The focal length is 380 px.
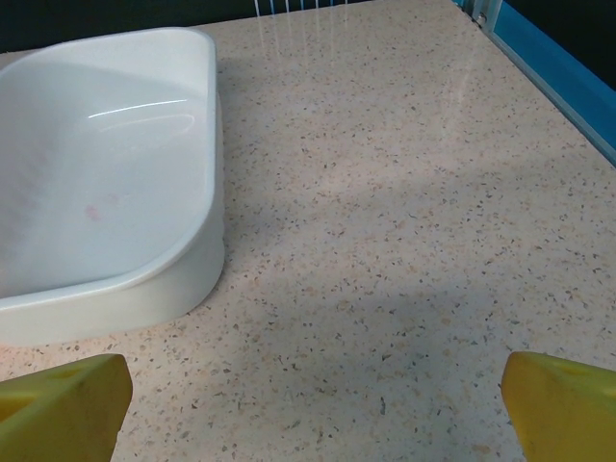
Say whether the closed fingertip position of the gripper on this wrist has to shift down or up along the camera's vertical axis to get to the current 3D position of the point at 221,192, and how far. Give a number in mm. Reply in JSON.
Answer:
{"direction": "up", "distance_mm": 57}

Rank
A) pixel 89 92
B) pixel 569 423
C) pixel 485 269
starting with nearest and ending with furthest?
1. pixel 569 423
2. pixel 485 269
3. pixel 89 92

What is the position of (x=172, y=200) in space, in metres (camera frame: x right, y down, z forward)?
(-0.097, -0.024, 0.267)

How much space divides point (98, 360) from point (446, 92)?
333 mm

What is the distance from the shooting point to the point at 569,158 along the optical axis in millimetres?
270

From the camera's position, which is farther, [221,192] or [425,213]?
[425,213]

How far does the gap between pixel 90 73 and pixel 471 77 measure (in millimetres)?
332

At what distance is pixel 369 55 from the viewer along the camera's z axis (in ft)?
1.233

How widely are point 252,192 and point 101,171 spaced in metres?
0.124

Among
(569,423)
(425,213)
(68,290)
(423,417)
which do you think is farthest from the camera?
(425,213)

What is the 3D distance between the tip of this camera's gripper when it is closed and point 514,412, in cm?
4.9

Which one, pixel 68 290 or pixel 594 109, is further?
pixel 594 109

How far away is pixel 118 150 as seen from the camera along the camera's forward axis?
0.306 m

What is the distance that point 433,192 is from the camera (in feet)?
0.849

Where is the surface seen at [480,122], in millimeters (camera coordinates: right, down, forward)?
(138, -90, 301)

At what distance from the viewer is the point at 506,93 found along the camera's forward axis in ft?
1.056

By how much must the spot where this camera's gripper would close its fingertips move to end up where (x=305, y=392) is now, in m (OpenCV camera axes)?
(-0.003, 0.043, 0.092)

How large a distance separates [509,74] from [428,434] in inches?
12.54

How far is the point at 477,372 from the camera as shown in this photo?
18.5 cm

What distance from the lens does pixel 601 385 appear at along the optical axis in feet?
0.236

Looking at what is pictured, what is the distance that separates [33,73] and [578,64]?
47.4 centimetres

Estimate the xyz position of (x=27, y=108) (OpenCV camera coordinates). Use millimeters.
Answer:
(-217, -97, 286)

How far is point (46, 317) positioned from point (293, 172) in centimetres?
17.6

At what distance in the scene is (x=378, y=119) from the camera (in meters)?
0.312

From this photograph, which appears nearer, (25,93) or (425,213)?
(425,213)

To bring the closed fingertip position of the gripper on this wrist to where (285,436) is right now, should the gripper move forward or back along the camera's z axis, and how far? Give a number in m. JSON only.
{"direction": "forward", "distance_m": 0.081}

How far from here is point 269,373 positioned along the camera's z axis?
0.192 meters
